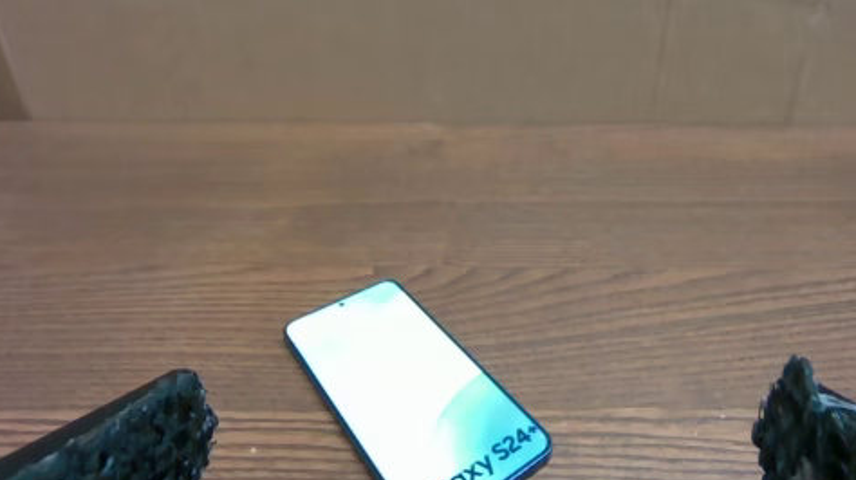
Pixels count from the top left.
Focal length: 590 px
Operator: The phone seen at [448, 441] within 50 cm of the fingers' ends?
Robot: Yes
